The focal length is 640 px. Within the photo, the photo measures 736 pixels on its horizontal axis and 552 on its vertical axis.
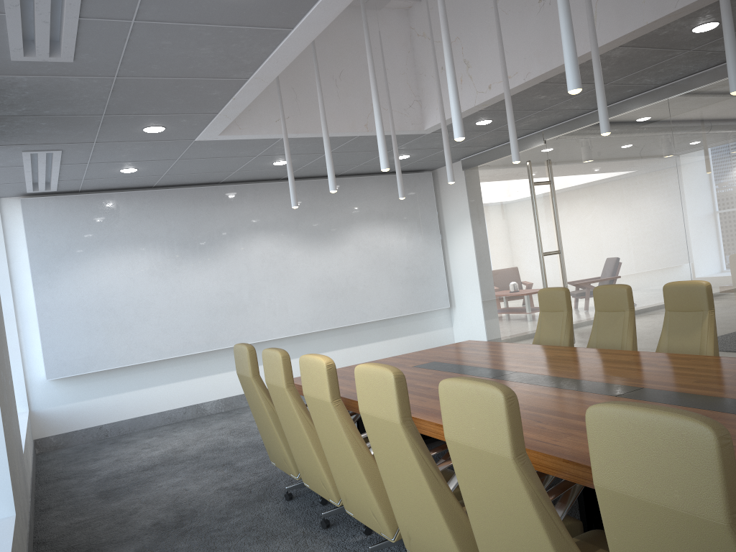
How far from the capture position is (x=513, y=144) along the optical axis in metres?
5.58

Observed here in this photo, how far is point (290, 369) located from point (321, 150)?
458 cm

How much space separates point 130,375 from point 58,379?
94cm

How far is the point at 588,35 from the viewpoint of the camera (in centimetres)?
554

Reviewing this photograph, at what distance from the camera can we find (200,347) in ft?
31.2

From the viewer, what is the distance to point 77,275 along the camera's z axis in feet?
28.8

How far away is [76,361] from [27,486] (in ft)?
10.1

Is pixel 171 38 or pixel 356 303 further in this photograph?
pixel 356 303

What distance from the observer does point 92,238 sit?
8901mm

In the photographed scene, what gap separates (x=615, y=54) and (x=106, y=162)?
18.2ft

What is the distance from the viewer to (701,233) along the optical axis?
23.5 feet

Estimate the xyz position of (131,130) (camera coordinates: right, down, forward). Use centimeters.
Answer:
(-226, -139, 611)

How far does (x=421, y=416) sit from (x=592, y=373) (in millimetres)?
1446

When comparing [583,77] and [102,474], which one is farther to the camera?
[102,474]

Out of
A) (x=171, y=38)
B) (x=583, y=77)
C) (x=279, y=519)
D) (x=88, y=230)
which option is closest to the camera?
(x=171, y=38)

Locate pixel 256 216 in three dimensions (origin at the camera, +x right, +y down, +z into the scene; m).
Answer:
(-1.74, -0.93, 10.00)

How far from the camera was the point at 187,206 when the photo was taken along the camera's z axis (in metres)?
9.52

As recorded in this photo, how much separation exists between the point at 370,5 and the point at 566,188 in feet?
12.0

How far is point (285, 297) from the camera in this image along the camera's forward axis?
10.2m

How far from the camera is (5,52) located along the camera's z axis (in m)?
3.90

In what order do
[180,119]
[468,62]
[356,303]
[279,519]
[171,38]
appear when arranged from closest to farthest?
[171,38] → [279,519] → [180,119] → [468,62] → [356,303]

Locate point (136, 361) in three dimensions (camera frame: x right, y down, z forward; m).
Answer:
(-3.30, 1.22, 9.08)
